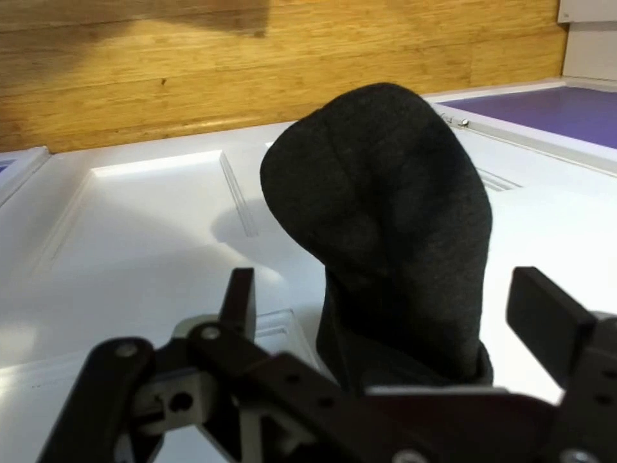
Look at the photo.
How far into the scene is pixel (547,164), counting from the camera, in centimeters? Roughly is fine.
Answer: 76 cm
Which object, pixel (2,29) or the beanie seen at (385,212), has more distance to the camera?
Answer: pixel (2,29)
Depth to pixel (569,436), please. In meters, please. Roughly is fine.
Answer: 0.07 m
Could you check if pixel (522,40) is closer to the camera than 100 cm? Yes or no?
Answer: no
